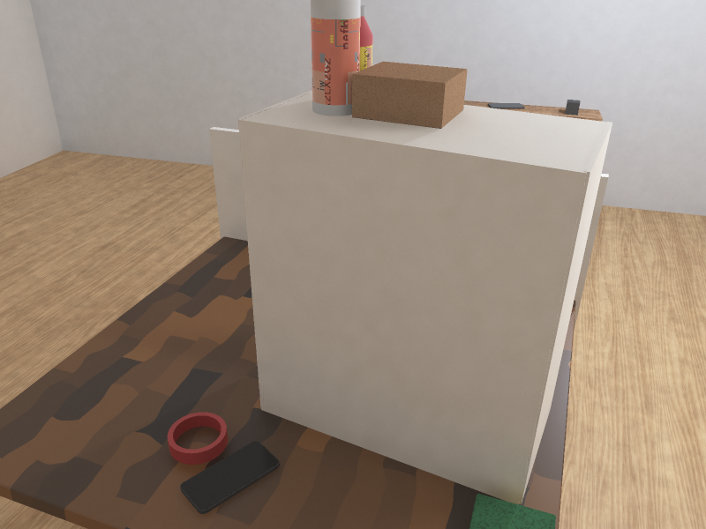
What's the straight distance from the box near (409, 93) over to the phone near (229, 477)? Measure in centimeters.
approx 61.6cm
So how far away from us is the box near (409, 93) in this picture? Measure in centimeters.
Roughly 78.3cm.
what is distance of the phone near (229, 477) to the camera
Measure in centimeters.
Close to 91.1cm.
The spot at pixel (249, 302) closer than 300cm to the lens? (Y/N)
Y.
Do you think the spot at pixel (552, 515) or the spot at pixel (326, 425) is closer to the camera?
Should be the spot at pixel (552, 515).
What distance is there between the spot at pixel (266, 303) and the spot at pixel (24, 300)? Measure in centimeters.
Looks like 206.3cm.
